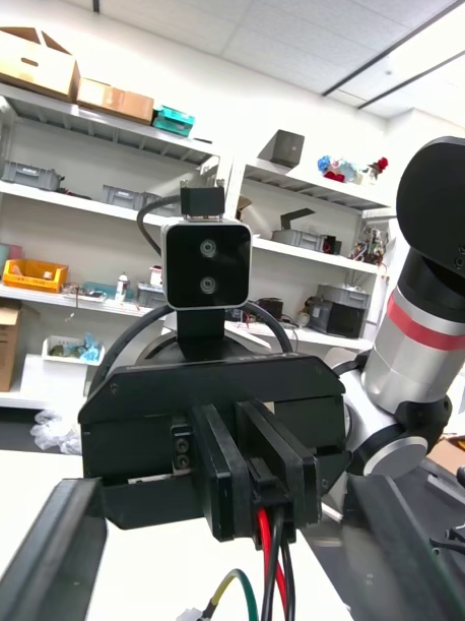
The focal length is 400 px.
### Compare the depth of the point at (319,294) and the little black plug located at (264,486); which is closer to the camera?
the little black plug located at (264,486)

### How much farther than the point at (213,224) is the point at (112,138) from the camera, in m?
roughly 2.40 meters

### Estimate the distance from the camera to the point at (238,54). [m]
roughly 2.91 meters

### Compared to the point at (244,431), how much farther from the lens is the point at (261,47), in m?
roughly 2.65 meters

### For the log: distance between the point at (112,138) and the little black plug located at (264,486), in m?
roughly 2.85 meters

